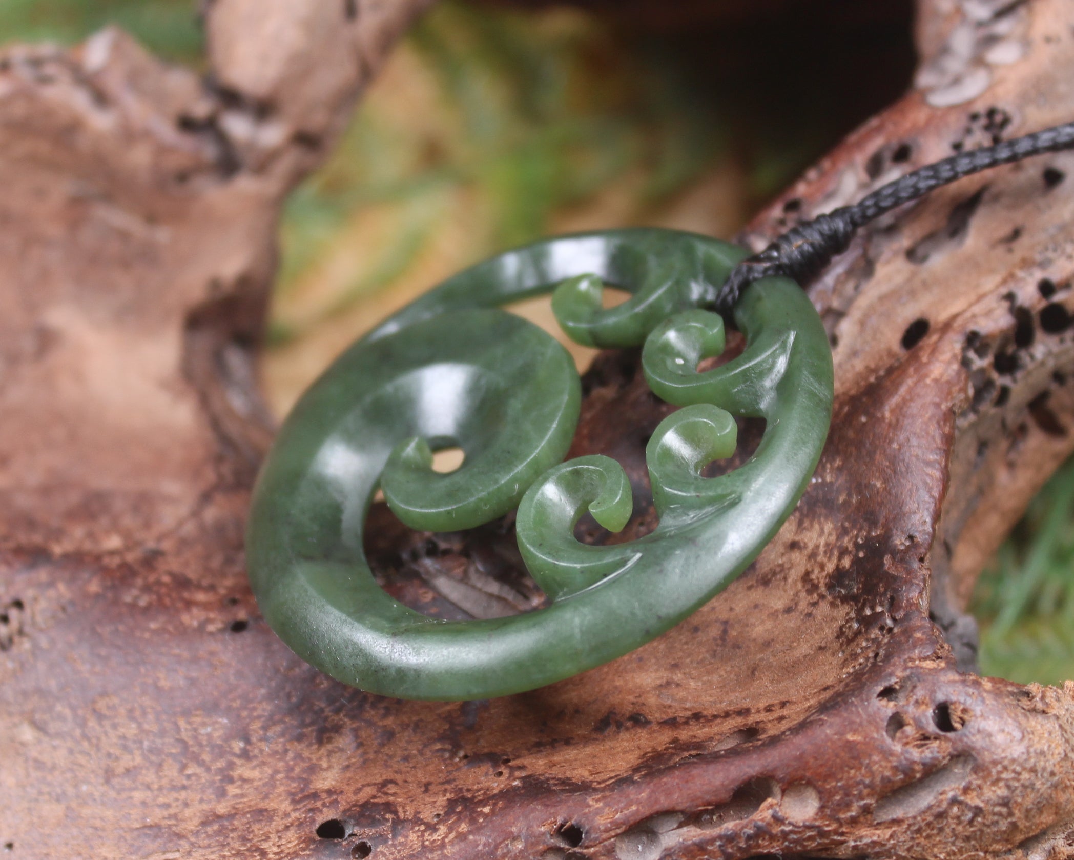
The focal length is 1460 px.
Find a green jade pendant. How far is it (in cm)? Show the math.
Location: (525, 470)
Opposite edges: (259, 599), (822, 328)
Span in pixels = sqrt((822 - 259)^2 + (599 - 328)^2) = 625 px
Real span: about 4.4 cm
Distance = focal length * real span / span in pixels = 1460 * 4.4 / 625 = 10.3 cm
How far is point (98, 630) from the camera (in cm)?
11.6
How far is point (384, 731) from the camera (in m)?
0.107
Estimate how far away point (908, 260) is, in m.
0.118
